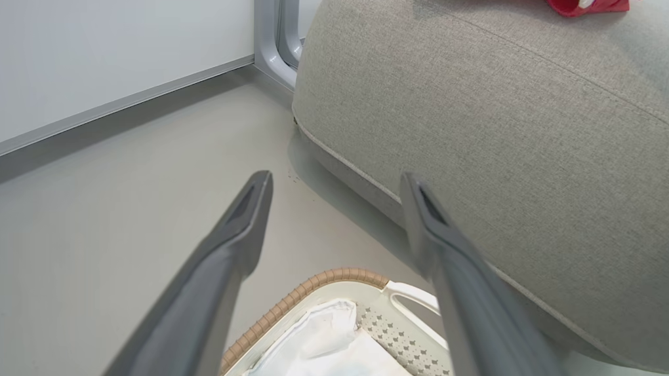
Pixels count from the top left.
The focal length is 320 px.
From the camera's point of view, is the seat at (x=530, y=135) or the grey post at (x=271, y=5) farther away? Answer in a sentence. Of the grey post at (x=271, y=5) and the seat at (x=530, y=135), the one farther from the camera is the grey post.
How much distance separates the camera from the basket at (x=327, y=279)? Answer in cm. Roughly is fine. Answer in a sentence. From the look of it, the basket at (x=327, y=279) is 28 cm from the camera.
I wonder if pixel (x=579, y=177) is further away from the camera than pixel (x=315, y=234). Nope
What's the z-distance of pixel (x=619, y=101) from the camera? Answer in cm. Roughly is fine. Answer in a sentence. Measured from the camera, pixel (x=619, y=101) is 26 cm away.
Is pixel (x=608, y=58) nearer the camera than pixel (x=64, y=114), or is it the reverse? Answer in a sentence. Pixel (x=608, y=58) and pixel (x=64, y=114) differ in depth, and the closer of them is pixel (x=608, y=58).
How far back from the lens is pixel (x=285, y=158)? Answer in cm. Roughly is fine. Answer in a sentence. Pixel (x=285, y=158) lies at roughly 55 cm from the camera.
